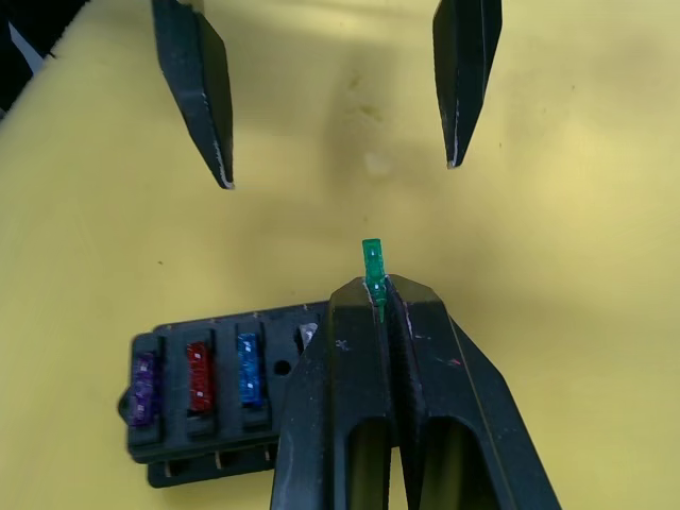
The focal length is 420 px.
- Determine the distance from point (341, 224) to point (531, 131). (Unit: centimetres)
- Best guess: 10.0 cm.
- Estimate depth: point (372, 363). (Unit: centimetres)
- About 6.5 cm from the camera.
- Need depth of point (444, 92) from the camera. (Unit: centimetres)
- Maybe 12.9 cm.
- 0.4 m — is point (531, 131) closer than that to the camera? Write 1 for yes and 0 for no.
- 1
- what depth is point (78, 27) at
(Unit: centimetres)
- Around 22.3 cm.
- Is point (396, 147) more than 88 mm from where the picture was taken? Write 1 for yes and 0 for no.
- 1
